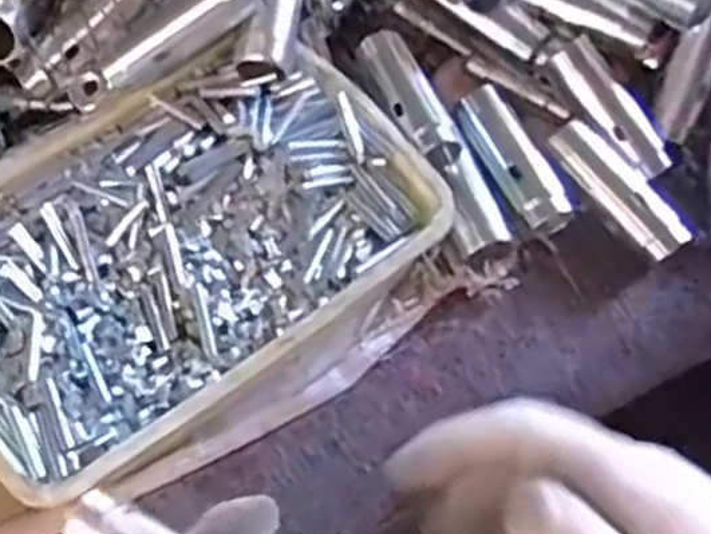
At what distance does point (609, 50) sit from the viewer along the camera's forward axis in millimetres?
448

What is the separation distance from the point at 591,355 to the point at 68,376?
212 millimetres

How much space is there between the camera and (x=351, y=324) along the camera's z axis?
0.389 meters

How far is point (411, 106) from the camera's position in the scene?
0.405 metres

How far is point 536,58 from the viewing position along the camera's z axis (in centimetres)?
44.5

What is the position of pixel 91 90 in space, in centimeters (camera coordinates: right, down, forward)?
(-11.1, -7.5, 39.2)

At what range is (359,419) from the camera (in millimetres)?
375

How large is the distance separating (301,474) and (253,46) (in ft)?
0.572

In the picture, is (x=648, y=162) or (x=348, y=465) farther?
(x=648, y=162)

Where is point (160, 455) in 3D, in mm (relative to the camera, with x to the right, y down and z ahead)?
(-73, 70, 348)

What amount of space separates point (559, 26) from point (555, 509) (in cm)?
26.2

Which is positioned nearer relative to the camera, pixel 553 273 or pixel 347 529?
pixel 347 529

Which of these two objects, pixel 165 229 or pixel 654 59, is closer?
pixel 165 229

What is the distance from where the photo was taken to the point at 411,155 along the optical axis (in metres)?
0.391

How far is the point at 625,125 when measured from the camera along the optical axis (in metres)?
0.431

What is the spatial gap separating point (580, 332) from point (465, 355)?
0.049m

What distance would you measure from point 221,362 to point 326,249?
2.45 inches

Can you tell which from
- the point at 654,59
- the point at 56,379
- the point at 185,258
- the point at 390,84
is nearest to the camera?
the point at 56,379

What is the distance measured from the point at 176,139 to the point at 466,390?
0.156 metres

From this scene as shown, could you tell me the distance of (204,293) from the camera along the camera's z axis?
1.192 ft

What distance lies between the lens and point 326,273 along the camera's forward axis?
0.374 meters

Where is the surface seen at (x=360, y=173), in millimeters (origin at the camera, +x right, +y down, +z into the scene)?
(2, -38, 393)

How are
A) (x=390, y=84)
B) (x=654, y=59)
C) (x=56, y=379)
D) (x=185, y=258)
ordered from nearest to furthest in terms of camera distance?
(x=56, y=379) → (x=185, y=258) → (x=390, y=84) → (x=654, y=59)
